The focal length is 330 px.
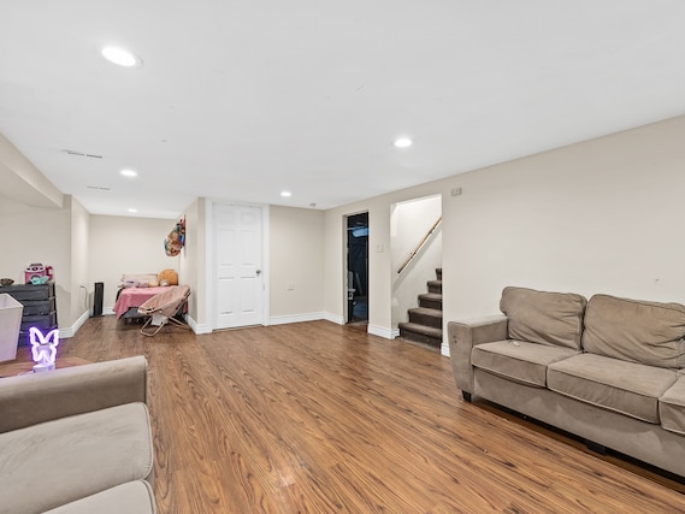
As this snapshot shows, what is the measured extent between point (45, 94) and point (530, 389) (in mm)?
3743

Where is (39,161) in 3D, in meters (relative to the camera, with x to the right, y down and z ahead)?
(-3.13, -0.98, 3.51)

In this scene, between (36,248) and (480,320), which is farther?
(36,248)

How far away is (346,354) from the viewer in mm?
4142

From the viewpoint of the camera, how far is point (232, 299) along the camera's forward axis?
5.75 meters

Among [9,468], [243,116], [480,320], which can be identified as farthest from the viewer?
[480,320]

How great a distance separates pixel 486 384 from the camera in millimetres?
2575

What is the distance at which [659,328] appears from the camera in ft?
7.03

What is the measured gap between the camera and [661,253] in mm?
2332

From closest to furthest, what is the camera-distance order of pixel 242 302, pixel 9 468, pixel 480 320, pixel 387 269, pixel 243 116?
pixel 9 468 → pixel 243 116 → pixel 480 320 → pixel 387 269 → pixel 242 302

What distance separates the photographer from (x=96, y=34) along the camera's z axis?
5.02ft

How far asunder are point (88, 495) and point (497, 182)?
3770 mm

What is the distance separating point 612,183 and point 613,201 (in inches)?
5.9

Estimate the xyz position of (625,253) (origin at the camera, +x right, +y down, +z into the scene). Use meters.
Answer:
(2.28, -0.03, 2.51)

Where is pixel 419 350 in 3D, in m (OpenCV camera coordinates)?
(1.02, 1.24, 4.24)

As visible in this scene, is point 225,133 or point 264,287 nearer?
point 225,133

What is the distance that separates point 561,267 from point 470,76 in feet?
6.66

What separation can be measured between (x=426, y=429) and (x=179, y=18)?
2.74m

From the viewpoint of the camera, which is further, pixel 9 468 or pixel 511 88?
pixel 511 88

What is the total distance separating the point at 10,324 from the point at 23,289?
3.61 meters

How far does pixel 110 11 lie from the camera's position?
1383mm

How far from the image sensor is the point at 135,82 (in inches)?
76.0

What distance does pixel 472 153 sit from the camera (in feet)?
10.2
